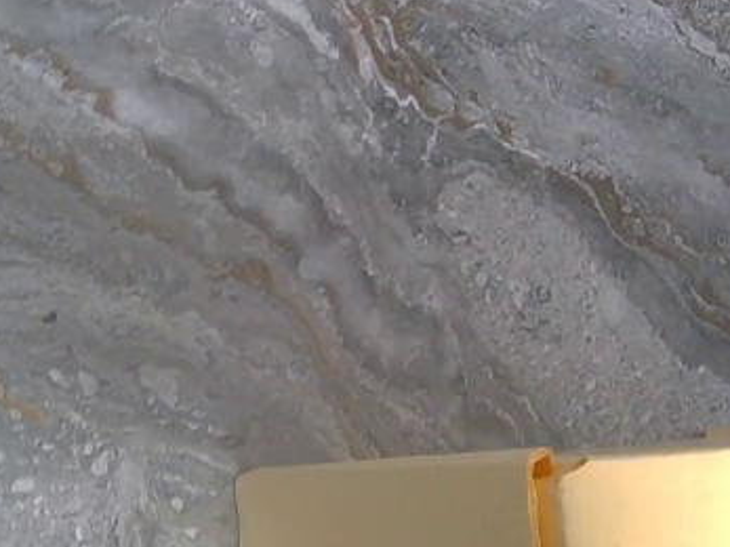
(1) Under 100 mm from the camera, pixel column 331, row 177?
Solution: no
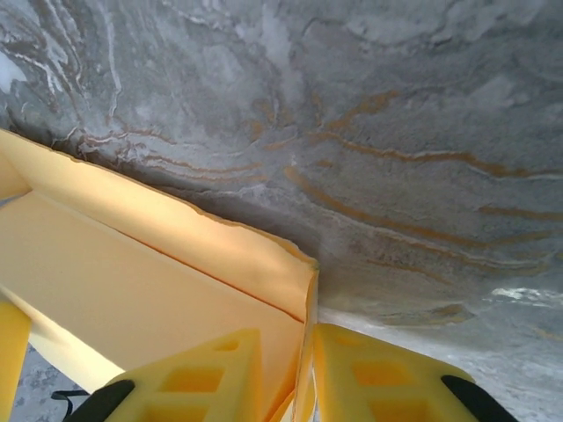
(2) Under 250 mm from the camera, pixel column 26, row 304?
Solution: yes
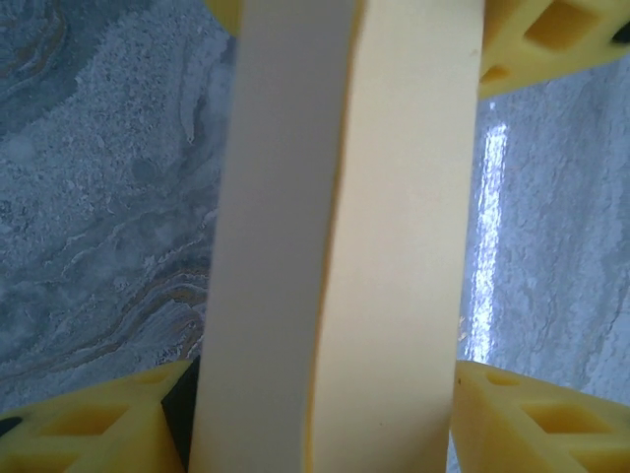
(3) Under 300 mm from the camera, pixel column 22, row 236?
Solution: yes
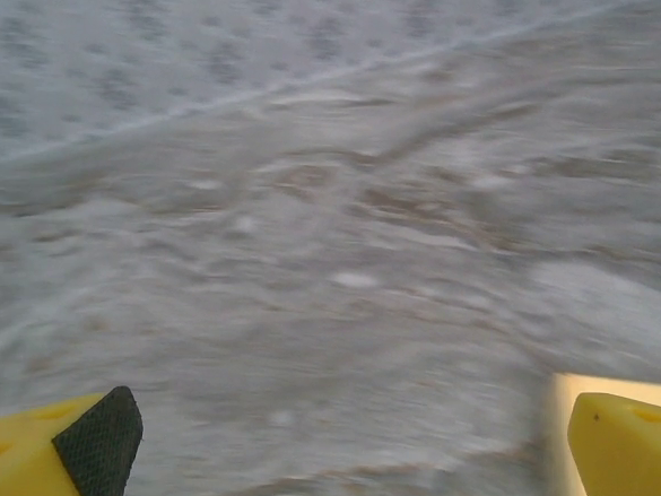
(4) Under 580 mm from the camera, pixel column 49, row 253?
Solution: yes
